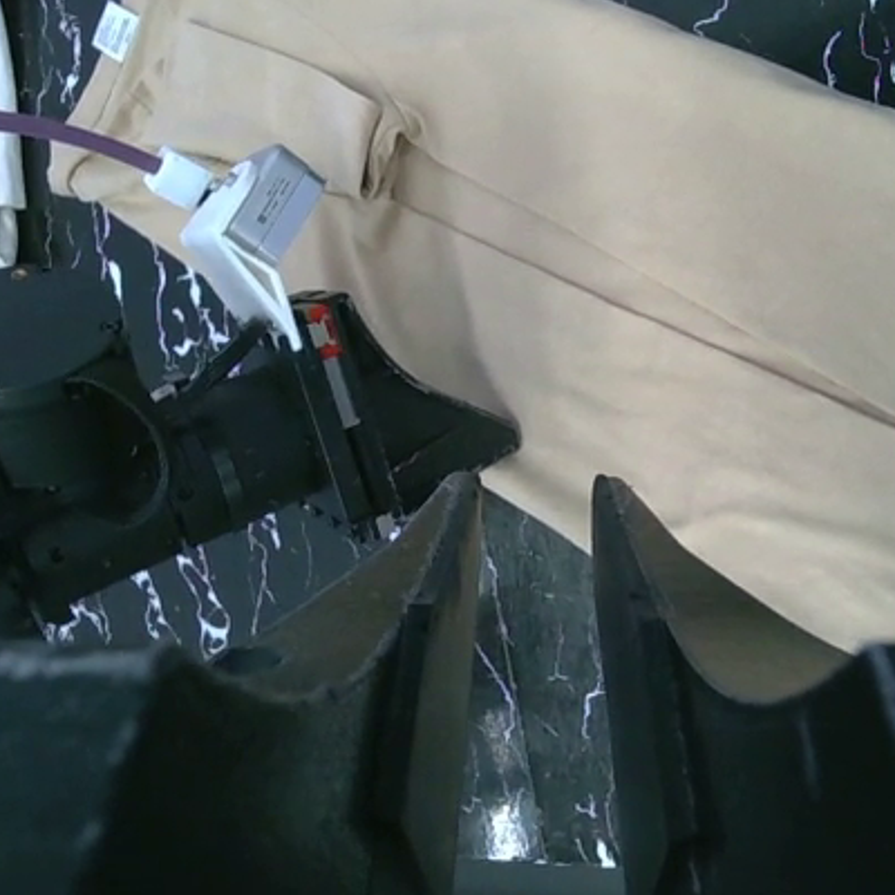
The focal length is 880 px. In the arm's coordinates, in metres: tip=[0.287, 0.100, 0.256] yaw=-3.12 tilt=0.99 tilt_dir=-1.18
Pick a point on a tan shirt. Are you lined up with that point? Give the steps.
Tan shirt: at (714, 283)
Where the gripper would land, going straight down: (824, 438)
Error right in the picture ≈ -0.044 m
Error up in the picture ≈ 0.067 m
Picture right, in the arm's axes = (cos(yaw), sin(yaw)) = (cos(-3.12), sin(-3.12)) = (-1.000, -0.022)
Picture up, in the arm's axes = (-sin(yaw), cos(yaw)) = (0.022, -1.000)
Move = error right × picture right + error up × picture up = -0.044 × (-1.000, -0.022) + 0.067 × (0.022, -1.000) = (0.045, -0.066) m
Goal = tip + move = (0.287, 0.100) + (0.045, -0.066) = (0.332, 0.034) m
Length of the move = √(0.045² + (-0.066)²) = 0.080 m
Lined up (within 0.02 m)? 0.080 ≥ 0.02, so no
